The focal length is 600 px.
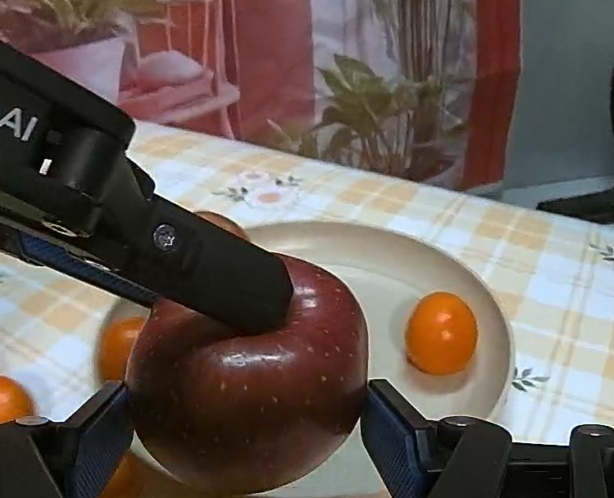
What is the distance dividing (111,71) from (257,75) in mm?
203

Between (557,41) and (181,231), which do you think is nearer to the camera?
(181,231)

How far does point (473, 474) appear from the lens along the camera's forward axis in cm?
8.0

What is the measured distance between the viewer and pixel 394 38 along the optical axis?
0.866 meters

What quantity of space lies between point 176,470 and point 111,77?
685 mm

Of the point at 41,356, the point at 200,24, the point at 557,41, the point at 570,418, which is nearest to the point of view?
the point at 570,418

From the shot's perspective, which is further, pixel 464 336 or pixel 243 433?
pixel 464 336

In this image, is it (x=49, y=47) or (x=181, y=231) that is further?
(x=49, y=47)

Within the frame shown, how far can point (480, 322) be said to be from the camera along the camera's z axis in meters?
0.293

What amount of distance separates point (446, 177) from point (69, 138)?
0.991 meters

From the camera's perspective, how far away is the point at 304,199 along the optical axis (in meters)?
0.449

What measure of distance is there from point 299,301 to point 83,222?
0.058 meters

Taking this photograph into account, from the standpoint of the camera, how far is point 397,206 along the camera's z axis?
17.32 inches

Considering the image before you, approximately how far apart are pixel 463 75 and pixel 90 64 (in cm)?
57.5

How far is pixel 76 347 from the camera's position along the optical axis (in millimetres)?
312

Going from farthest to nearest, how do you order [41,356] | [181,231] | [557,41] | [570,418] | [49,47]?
[557,41] → [49,47] → [41,356] → [570,418] → [181,231]

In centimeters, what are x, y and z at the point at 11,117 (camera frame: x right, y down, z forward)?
(-3.9, -1.8, 7.4)

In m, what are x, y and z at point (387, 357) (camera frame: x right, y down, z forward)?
(0.040, 0.053, 0.297)

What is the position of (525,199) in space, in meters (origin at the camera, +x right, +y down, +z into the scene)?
(0.536, -0.120, 1.433)

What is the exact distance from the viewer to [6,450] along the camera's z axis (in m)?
0.080

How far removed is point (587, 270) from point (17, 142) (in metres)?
0.361

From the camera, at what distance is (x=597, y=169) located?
150.4 cm

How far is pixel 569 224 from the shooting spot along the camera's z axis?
413 mm
